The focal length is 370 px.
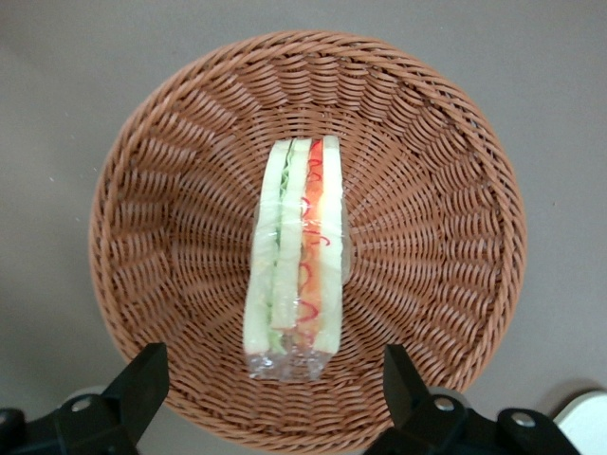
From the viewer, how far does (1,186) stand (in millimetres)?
292

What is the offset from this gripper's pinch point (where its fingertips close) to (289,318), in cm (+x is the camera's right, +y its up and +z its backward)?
(0.4, 1.1, -1.5)

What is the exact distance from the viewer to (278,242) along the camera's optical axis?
0.20 metres

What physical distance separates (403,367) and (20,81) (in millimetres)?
335

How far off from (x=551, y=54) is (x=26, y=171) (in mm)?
418

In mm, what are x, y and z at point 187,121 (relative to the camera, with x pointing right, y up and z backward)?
(-81, 75, -249)

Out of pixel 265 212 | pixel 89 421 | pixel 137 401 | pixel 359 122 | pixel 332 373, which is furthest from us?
pixel 332 373

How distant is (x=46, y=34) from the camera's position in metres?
0.27

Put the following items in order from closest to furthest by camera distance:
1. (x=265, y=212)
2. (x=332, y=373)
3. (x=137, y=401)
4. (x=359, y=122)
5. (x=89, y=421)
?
(x=89, y=421)
(x=137, y=401)
(x=265, y=212)
(x=359, y=122)
(x=332, y=373)

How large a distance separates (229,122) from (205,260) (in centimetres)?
10.7

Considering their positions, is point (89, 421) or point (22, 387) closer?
point (89, 421)

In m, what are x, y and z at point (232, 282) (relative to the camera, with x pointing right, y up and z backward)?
(-0.058, -0.040, -0.293)

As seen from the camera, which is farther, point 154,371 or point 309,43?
point 309,43

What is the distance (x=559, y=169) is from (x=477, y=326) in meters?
0.15

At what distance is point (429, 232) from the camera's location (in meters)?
0.28

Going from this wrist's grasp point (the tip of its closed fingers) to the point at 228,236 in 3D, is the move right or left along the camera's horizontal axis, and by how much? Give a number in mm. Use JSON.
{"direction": "left", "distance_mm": 48}

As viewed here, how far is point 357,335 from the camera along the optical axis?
297 millimetres

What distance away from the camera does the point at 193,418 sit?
0.27 m

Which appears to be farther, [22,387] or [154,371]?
[22,387]

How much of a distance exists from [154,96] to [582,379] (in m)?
0.41

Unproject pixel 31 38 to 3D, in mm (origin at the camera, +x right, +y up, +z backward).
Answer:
(-205, 145, -274)

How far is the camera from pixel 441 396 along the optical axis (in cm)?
10.9

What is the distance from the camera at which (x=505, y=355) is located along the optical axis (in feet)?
1.04

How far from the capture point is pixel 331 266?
0.646ft

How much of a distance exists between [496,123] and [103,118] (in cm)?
30.6

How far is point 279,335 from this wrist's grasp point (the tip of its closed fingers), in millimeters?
12

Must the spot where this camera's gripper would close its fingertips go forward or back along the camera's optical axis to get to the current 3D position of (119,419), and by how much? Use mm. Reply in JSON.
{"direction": "back", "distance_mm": 52}
